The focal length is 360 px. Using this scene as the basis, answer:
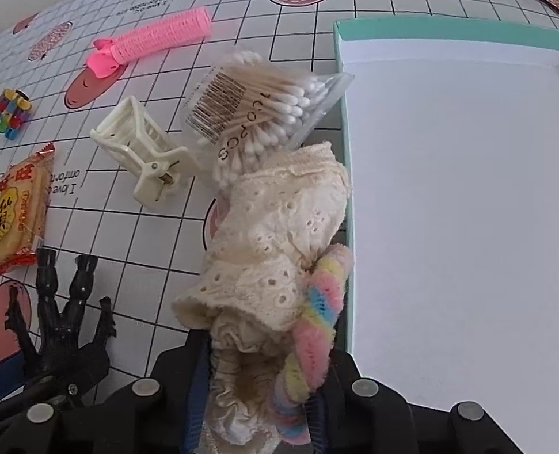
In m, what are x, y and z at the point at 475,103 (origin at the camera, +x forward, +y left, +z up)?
(0.173, -0.114, 0.070)

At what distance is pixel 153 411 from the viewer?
7.0cm

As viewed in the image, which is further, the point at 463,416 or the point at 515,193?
the point at 515,193

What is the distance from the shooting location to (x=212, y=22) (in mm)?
255

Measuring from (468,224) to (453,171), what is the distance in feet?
0.095

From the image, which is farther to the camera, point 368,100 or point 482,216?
point 368,100

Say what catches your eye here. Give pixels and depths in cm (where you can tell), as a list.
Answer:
- pastel scrunchie (316, 323): 9.2 cm
- cream lace cloth (273, 237)
- teal box (475, 27): 16.6 cm

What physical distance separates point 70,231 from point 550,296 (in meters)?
0.275

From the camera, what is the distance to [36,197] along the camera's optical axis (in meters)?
0.204

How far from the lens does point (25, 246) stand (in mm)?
185

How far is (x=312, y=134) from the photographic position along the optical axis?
190 millimetres

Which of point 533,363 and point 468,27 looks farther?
point 468,27

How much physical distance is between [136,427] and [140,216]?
0.488ft

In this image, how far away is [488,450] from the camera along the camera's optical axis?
56mm

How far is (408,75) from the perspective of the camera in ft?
0.619

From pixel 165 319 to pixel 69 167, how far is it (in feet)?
0.480

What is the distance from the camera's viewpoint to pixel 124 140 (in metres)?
0.156

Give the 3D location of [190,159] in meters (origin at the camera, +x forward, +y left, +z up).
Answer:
(0.164, 0.042, 0.033)
